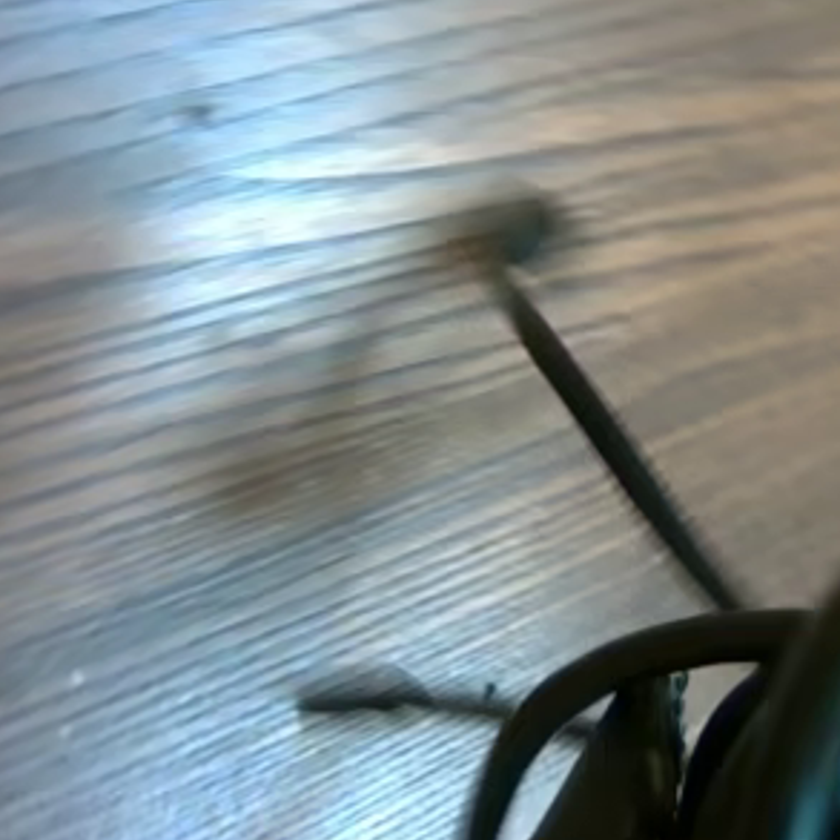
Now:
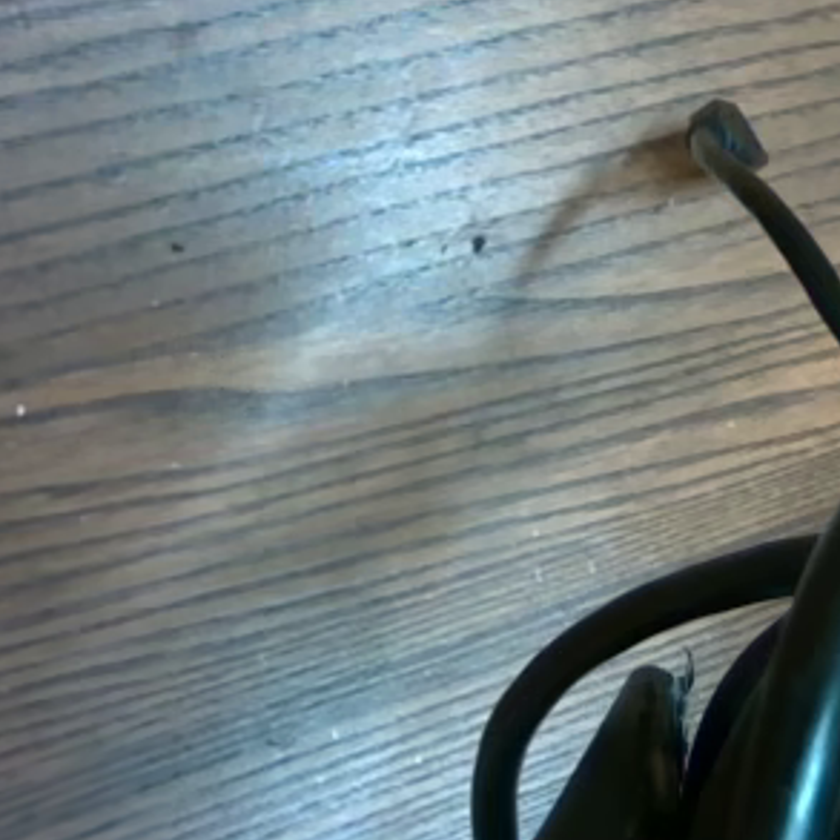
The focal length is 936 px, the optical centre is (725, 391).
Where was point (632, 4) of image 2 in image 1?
out of view
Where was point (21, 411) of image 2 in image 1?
out of view
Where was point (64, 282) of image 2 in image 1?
out of view
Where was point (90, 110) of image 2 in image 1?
out of view
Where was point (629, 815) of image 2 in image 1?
on the gripper
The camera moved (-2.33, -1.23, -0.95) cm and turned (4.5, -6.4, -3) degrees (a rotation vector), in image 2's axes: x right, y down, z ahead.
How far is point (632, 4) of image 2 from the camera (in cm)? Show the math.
Match in image 1: out of view, so can't triangulate
Estimated depth ≈ 21.1 cm
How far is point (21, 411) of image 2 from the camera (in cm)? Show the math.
Match in image 1: out of view, so can't triangulate
Estimated depth ≈ 16.7 cm
